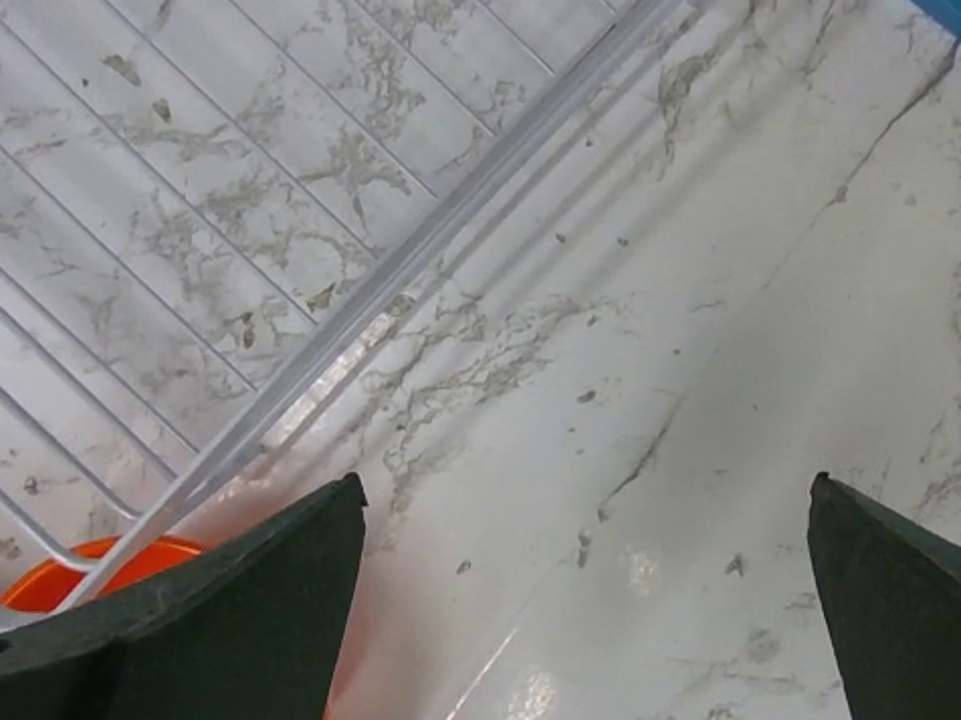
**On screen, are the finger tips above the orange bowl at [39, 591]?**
yes

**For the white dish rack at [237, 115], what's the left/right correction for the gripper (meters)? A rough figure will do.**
left: 0.13

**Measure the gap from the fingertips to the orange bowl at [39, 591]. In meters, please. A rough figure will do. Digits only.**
0.19

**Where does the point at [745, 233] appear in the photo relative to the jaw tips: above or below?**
above

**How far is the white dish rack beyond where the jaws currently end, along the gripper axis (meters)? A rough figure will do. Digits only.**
0.19

